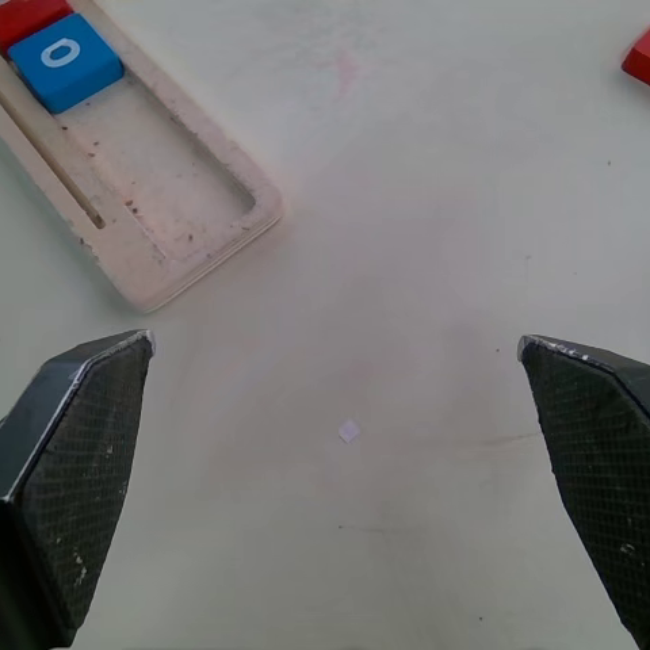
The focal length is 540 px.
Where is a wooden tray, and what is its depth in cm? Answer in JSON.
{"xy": [161, 197], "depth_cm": 18.1}
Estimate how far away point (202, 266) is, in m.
0.17
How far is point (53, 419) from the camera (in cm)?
6.4
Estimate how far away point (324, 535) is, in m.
0.14
